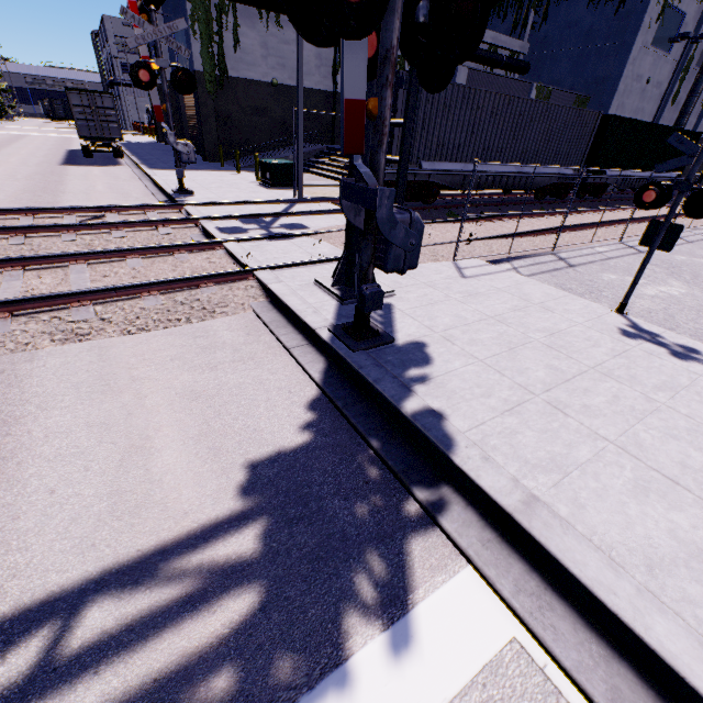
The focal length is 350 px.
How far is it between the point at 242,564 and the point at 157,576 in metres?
0.56

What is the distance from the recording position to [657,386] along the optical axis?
4410 millimetres

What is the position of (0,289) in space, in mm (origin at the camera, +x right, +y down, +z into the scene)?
(-5714, -1010, 5723)

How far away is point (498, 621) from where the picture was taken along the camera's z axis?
2336 mm

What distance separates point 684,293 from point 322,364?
9.62 metres

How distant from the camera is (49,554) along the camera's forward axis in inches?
97.8

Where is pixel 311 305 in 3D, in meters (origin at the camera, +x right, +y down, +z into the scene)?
(-0.64, -0.73, 5.61)

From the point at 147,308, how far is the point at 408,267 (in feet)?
13.5

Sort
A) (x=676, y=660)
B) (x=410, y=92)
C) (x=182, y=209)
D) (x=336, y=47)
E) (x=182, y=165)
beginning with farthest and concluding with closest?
1. (x=336, y=47)
2. (x=182, y=165)
3. (x=182, y=209)
4. (x=410, y=92)
5. (x=676, y=660)

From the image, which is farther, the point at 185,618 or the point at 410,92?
the point at 410,92

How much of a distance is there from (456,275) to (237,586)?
6751 millimetres

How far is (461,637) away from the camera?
2.24 metres

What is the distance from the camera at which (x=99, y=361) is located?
4.43 metres

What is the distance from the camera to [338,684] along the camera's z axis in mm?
2010

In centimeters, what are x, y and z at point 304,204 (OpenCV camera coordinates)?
(-175, -548, 1314)

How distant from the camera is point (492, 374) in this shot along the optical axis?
4.37 meters

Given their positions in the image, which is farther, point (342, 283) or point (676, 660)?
point (342, 283)

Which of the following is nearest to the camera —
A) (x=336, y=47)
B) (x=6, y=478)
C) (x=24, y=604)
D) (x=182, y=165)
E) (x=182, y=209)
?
(x=24, y=604)

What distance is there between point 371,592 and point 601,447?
8.52 ft

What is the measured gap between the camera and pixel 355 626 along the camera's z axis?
2.25 m

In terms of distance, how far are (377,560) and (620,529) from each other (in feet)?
6.12

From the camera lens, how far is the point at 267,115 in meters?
25.0
